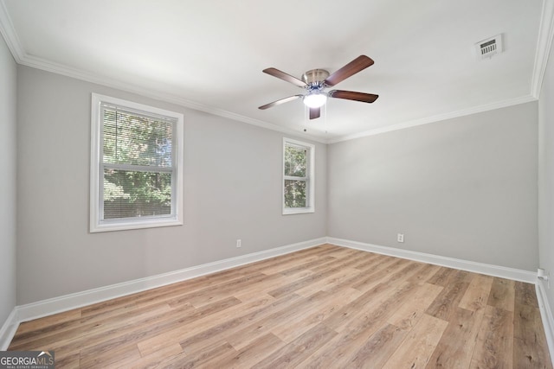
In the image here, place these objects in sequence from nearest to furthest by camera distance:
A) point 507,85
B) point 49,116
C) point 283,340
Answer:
point 283,340 < point 49,116 < point 507,85

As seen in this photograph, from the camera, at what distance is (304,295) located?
2555 mm

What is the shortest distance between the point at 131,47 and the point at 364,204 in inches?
172

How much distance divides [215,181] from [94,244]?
62.6 inches

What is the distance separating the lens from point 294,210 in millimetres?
4680

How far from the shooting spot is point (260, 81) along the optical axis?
100 inches

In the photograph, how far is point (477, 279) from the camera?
3.01 m

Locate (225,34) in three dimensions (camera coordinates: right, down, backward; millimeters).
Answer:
(-415, -1214, -1801)

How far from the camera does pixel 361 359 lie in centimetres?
159

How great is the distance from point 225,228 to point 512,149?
419 centimetres

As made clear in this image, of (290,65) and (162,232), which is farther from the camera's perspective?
(162,232)

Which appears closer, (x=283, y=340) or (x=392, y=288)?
(x=283, y=340)

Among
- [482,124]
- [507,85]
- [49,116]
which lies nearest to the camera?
[49,116]

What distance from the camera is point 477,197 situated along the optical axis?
3.29 m

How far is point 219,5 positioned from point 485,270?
14.8 ft

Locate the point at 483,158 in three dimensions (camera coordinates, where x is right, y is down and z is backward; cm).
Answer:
(301, -38, -325)

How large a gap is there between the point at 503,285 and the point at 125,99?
5144mm

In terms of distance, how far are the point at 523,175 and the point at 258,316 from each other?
3804 millimetres

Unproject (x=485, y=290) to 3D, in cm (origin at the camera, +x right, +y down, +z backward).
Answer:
(248, 127, -266)

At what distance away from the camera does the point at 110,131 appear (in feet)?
8.43

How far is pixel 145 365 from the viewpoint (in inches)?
59.9

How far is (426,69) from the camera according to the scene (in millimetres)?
2275

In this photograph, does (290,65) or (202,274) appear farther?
(202,274)
